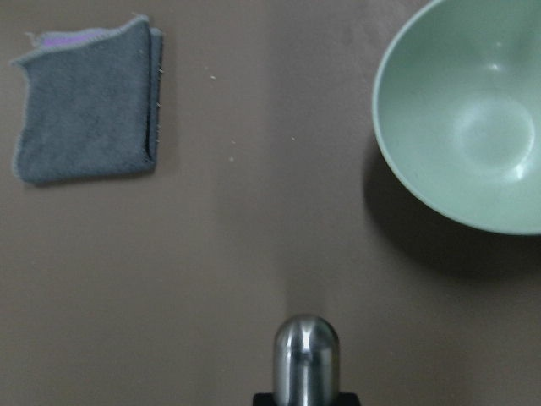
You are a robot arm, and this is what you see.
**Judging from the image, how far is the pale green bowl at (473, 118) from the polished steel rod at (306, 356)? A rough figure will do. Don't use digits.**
Seventeen centimetres

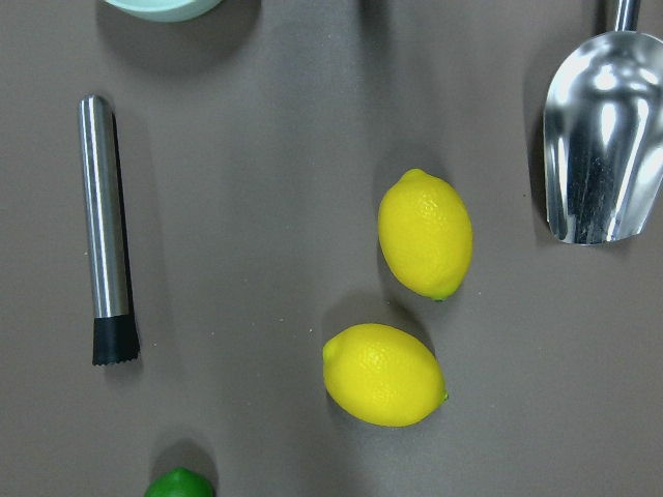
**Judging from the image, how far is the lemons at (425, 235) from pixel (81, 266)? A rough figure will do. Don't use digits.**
Twenty-seven centimetres

